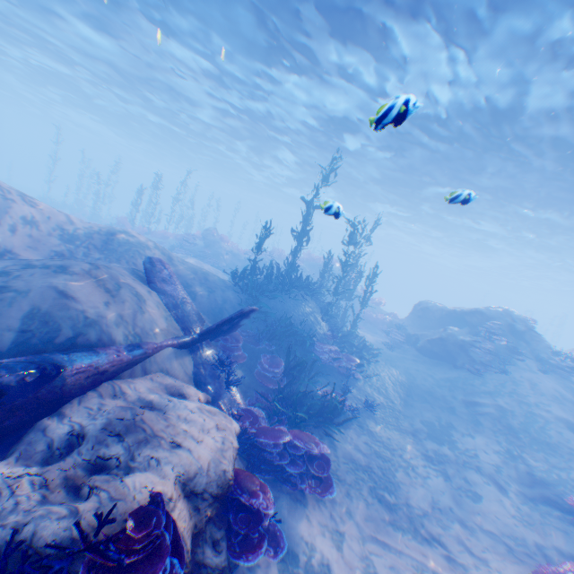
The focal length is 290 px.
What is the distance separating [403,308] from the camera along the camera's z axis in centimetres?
6969

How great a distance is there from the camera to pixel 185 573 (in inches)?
138

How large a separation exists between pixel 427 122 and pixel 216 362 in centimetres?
1631

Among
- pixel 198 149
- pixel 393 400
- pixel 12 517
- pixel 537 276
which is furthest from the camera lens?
pixel 537 276

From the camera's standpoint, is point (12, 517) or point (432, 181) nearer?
point (12, 517)

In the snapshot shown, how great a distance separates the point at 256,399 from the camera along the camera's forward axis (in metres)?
8.72

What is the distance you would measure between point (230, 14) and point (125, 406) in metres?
15.9

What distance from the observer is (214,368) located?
23.4ft

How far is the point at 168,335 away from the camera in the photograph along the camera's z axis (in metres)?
6.54

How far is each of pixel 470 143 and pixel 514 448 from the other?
15013mm

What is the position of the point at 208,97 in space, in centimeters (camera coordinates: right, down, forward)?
(-583, -1409, 2131)

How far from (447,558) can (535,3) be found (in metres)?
14.8

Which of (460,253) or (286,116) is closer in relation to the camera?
(286,116)

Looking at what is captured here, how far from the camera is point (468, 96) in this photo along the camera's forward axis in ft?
41.1

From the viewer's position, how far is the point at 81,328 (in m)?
5.10

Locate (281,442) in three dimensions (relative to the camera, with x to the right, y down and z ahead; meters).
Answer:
(-0.14, 3.62, 6.68)

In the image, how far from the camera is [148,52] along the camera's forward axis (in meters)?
17.9

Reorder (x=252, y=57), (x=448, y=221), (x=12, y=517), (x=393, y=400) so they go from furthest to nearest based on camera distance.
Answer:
1. (x=448, y=221)
2. (x=252, y=57)
3. (x=393, y=400)
4. (x=12, y=517)

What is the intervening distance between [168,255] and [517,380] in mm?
15829

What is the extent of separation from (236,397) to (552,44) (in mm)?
14486

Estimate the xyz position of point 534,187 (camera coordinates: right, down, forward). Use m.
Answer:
(15.83, -6.35, 18.39)

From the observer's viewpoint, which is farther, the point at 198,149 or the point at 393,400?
the point at 198,149

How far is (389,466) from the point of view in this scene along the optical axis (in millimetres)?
8625
